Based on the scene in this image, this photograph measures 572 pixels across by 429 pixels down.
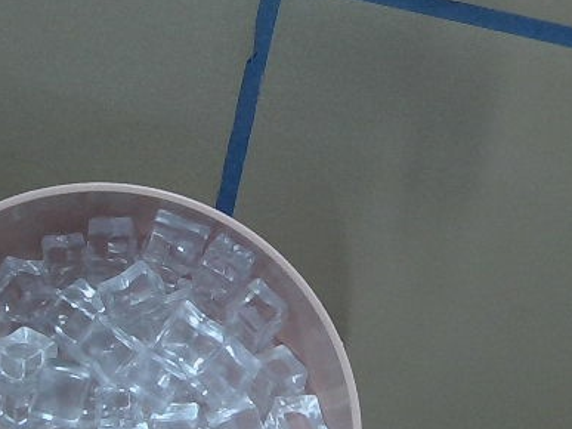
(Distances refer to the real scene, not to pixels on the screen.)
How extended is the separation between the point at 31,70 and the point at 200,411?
192 mm

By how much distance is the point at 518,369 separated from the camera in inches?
14.43

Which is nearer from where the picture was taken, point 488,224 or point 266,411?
point 266,411

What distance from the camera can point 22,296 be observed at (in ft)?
0.993

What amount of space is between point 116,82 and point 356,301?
0.168 metres

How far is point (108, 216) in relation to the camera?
0.964 feet

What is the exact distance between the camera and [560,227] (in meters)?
0.368

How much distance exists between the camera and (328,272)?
35.8cm

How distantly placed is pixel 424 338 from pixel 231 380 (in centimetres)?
11.8

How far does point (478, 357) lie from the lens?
14.36 inches

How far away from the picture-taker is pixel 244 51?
1.162 feet

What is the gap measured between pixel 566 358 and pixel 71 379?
9.99 inches

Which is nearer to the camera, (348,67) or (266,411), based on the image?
(266,411)

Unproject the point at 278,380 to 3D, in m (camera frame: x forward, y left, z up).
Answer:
(0.307, 0.003, -0.075)

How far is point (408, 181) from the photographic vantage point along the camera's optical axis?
1.185 feet

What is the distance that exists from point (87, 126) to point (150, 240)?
87 mm

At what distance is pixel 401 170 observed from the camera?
361 mm

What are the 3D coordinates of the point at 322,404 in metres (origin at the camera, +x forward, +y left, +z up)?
(0.299, -0.016, -0.084)

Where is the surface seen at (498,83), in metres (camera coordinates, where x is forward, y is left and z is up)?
(0.364, -0.109, 0.067)

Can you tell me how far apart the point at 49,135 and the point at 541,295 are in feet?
0.883
